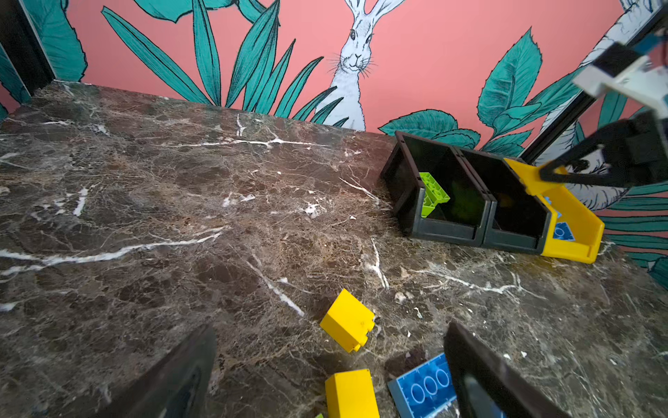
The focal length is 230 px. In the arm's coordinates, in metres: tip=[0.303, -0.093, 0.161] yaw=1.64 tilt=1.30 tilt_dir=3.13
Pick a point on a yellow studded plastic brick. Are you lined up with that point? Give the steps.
Yellow studded plastic brick: at (346, 323)
Going straight down, the gripper lands at: (274, 407)
Error right in the picture ≈ 0.055 m
Error up in the picture ≈ 0.054 m
Picture right, in the arm's axes = (cos(yaw), sin(yaw)) = (cos(1.64), sin(1.64)) = (-0.069, 0.998)
Picture up, in the arm's axes = (-sin(yaw), cos(yaw)) = (-0.998, -0.069)
Move = error right * picture right + error up * picture up = 0.055 * (-0.069, 0.998) + 0.054 * (-0.998, -0.069) = (-0.058, 0.051) m
New position = tip + move = (0.303, -0.093) + (-0.058, 0.051) = (0.245, -0.042) m
Distance to move = sqrt((-0.058)^2 + 0.051^2) = 0.077 m
Lined up (within 0.02 m)? 0.077 >= 0.02, so no
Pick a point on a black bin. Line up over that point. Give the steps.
Black bin: at (442, 161)
Going straight down, the gripper lands at: (274, 407)
Error right in the picture ≈ 0.257 m
Error up in the picture ≈ 0.335 m
Picture right, in the arm's axes = (cos(yaw), sin(yaw)) = (cos(1.64), sin(1.64)) = (-0.069, 0.998)
Picture up, in the arm's axes = (-sin(yaw), cos(yaw)) = (-0.998, -0.069)
Move = error right * picture right + error up * picture up = 0.257 * (-0.069, 0.998) + 0.335 * (-0.998, -0.069) = (-0.352, 0.233) m
New position = tip + move = (0.303, -0.093) + (-0.352, 0.233) = (-0.049, 0.140) m
Distance to move = sqrt((-0.352)^2 + 0.233^2) = 0.422 m
Already lined up (within 0.02 m)? 0.422 >= 0.02, so no
